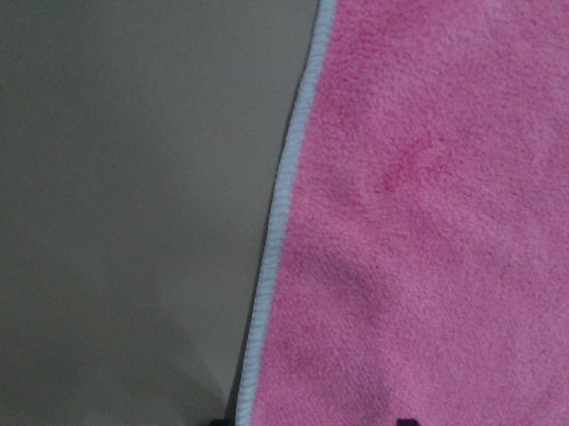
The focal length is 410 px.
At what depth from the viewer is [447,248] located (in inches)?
6.35

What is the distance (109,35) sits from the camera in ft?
0.45

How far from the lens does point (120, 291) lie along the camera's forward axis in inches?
5.67

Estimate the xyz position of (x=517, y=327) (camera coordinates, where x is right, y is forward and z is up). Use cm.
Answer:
(9.7, 17.1, -4.7)

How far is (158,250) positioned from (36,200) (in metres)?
0.04

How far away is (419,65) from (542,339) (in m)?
0.13

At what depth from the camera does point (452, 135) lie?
6.22 inches

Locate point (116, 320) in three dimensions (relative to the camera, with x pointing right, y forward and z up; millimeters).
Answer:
(-59, 145, -37)

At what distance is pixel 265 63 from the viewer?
14.7 centimetres

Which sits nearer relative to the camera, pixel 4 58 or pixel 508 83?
pixel 4 58

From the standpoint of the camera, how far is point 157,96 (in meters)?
0.14

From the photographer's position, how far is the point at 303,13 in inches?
5.83

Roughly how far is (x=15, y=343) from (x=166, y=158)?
0.08 m

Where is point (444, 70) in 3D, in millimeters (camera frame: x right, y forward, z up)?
(60, 156, 55)

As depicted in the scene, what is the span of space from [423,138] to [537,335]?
98 mm

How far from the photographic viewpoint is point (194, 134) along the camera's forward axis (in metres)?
0.14

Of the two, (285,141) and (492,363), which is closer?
(285,141)

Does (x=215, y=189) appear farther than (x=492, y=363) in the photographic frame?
No

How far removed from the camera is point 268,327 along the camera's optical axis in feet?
0.50

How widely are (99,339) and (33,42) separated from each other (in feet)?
0.33
